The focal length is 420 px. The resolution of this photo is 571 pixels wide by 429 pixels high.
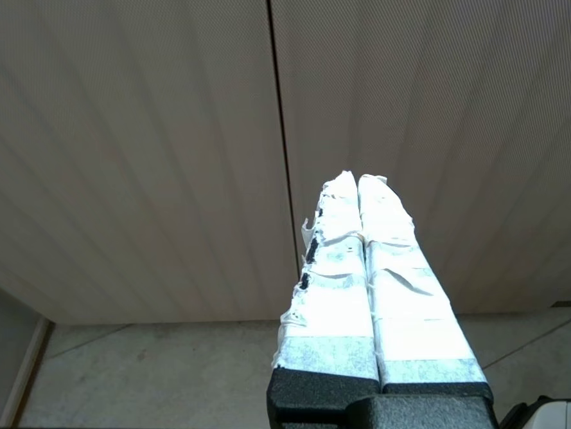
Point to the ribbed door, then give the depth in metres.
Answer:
(455, 107), 0.322 metres

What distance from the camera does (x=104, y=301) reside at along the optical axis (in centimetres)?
66.7

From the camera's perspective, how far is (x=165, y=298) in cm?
65.2

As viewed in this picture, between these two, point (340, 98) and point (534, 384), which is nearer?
point (340, 98)

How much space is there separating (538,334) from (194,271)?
61.8 centimetres

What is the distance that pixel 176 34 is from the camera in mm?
280

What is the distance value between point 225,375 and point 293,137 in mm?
523

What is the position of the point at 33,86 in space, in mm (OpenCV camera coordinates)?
(-185, -94, 324)

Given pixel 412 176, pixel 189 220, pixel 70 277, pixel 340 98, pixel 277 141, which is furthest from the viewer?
pixel 70 277

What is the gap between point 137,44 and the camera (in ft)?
0.944

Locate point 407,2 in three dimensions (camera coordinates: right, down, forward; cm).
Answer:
(7.6, -13.1, 25.3)

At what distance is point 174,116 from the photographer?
13.35 inches

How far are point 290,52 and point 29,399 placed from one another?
0.758 meters

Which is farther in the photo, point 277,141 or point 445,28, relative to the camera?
point 277,141

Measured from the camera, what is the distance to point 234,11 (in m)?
0.264

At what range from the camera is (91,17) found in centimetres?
27.5

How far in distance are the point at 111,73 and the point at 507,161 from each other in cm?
34.1

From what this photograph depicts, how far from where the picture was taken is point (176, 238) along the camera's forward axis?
0.498 m
